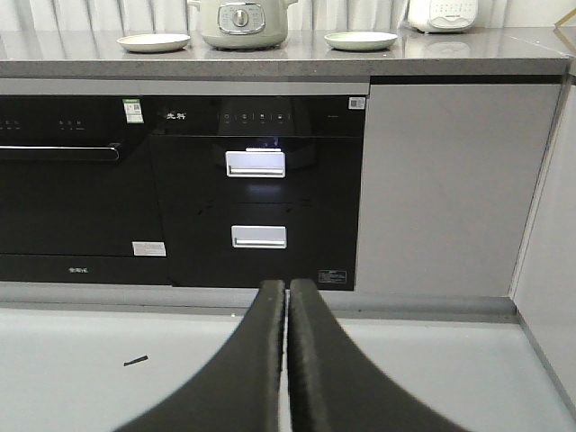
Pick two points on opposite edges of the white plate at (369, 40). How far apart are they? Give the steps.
Real size ≈ 17.7 cm
Endpoints: (326, 40), (394, 40)
Size in the image = 394 - 326 = 68 px
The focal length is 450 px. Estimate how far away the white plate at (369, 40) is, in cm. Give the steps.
Distance = focal length * real size / size in the image = 450 * 17.7 / 68 = 117.1 cm
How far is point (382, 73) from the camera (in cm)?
108.2
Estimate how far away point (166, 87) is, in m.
1.15
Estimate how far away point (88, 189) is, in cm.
129.7
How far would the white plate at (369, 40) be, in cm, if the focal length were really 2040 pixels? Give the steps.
Distance = focal length * real size / size in the image = 2040 * 17.7 / 68 = 531.0 cm
